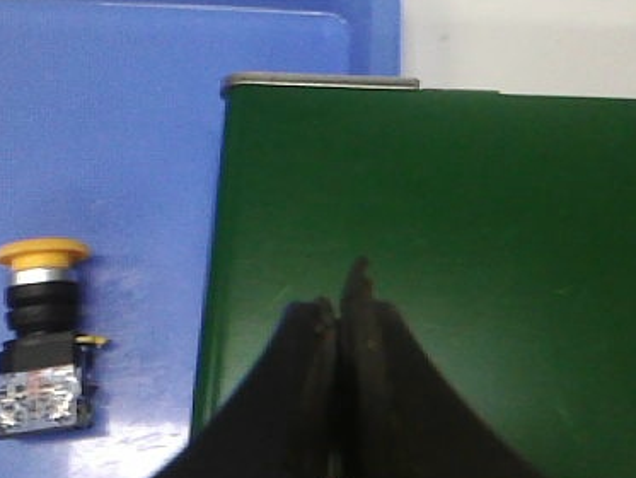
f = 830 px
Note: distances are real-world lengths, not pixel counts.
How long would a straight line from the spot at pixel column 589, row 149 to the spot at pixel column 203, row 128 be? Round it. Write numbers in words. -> Eighteen centimetres
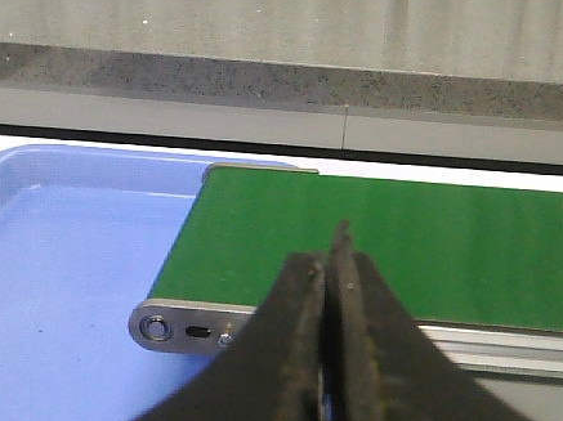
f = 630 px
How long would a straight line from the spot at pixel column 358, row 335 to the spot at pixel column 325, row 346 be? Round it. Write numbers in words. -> Two centimetres
